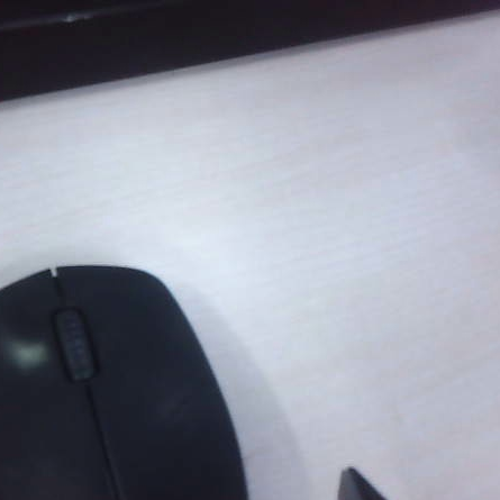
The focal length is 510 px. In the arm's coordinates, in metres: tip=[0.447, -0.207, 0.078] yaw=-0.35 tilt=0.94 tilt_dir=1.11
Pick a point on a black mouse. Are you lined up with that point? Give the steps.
Black mouse: pixel (94, 410)
Spot straight below the gripper: (138, 477)
Error right in the picture ~ -0.010 m
Error up in the picture ~ 0.012 m
Picture right, in the arm's axes = (cos(yaw), sin(yaw)) = (cos(-0.35), sin(-0.35)) = (0.939, -0.343)
Picture up, in the arm's axes = (-sin(yaw), cos(yaw)) = (0.343, 0.939)
Move = error right * picture right + error up * picture up = -0.010 * (0.939, -0.343) + 0.012 * (0.343, 0.939) = (-0.005, 0.015) m
Goal = tip + move = (0.447, -0.207) + (-0.005, 0.015) = (0.442, -0.192) m
Length of the move = sqrt((-0.005)**2 + 0.015**2) = 0.016 m
Lined up (within 0.02 m)? 0.016 < 0.02, so yes
